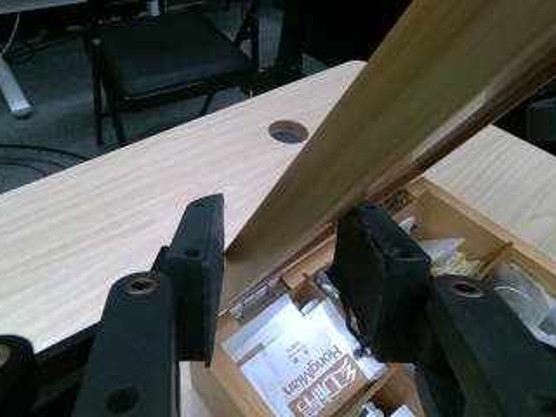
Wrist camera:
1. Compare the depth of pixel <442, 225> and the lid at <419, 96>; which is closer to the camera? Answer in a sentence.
Comparing how far pixel <442, 225> and the lid at <419, 96> are from the camera, the nearer is the lid at <419, 96>.
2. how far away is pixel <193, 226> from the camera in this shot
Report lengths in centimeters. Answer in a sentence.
From the lens, pixel <193, 226> is about 8.9 cm away.
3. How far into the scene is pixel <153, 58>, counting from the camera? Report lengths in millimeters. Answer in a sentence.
Pixel <153, 58> lies at roughly 980 mm from the camera.
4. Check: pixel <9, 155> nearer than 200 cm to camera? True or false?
true
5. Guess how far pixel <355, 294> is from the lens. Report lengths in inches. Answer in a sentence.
The estimated depth of pixel <355, 294> from the camera is 3.7 in.
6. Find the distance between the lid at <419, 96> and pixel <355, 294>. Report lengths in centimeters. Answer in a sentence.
The estimated distance from pixel <355, 294> to the lid at <419, 96> is 5.3 cm.
